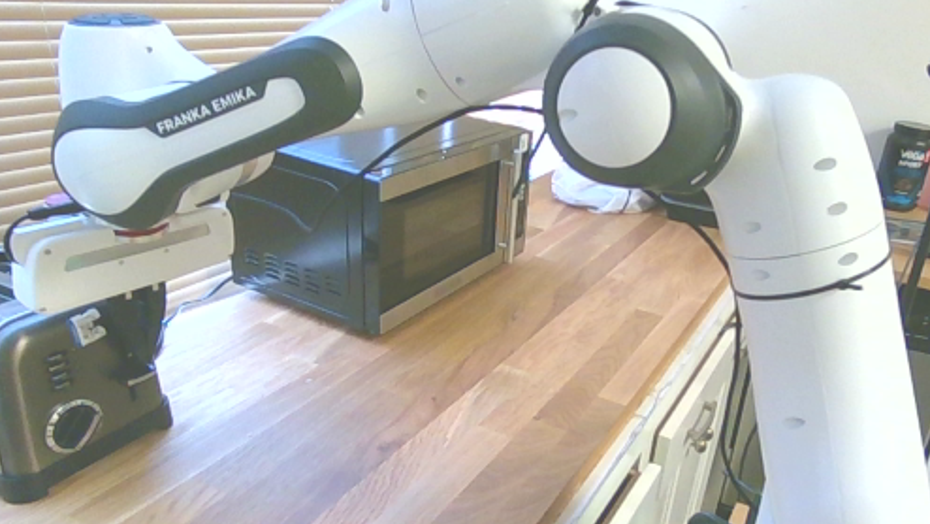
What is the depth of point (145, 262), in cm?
71.9
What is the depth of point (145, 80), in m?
0.610
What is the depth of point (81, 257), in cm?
66.6
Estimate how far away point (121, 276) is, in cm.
70.3
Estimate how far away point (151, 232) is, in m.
0.695
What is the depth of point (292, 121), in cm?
50.0
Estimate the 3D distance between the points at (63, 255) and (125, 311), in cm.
9.8
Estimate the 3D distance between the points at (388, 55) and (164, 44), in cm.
24.6
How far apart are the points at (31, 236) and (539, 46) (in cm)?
47.9
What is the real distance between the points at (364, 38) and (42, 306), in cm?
40.7
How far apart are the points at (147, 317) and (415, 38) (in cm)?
46.2
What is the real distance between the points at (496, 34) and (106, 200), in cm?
31.0
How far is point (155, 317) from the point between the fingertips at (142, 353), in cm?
5.0
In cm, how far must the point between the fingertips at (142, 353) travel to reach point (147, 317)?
5.2
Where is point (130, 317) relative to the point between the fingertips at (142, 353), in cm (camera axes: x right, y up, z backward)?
1.4, 3.8, 4.4
